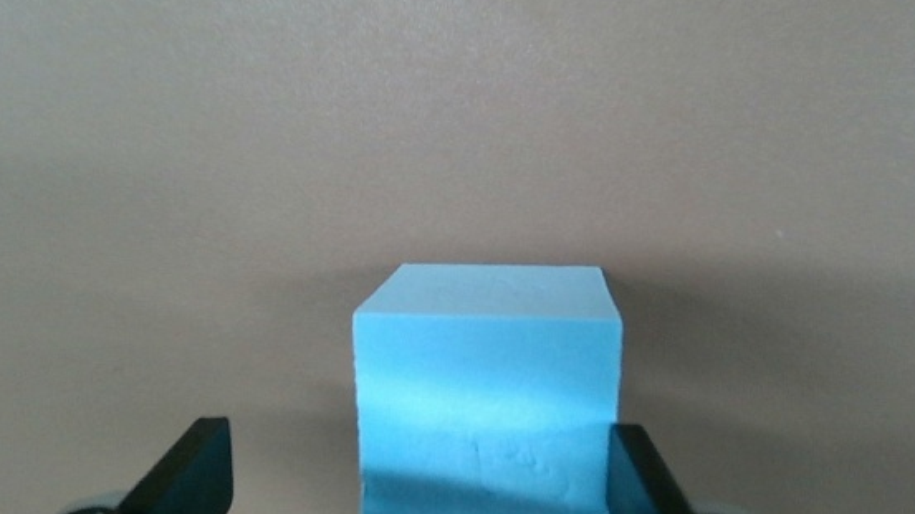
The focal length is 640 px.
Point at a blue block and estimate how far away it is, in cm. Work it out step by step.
Position in the image: (490, 364)
Opposite edges: (360, 414), (614, 418)
Apparent span = sqrt((614 - 360)^2 + (418 - 414)^2) = 254 px
Real span ≈ 5.7 cm
Distance from the camera = focal length * real span / apparent span = 640 * 5.7 / 254 = 14.4 cm
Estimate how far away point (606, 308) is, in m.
0.15
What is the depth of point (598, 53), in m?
0.19
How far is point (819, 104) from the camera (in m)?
0.19
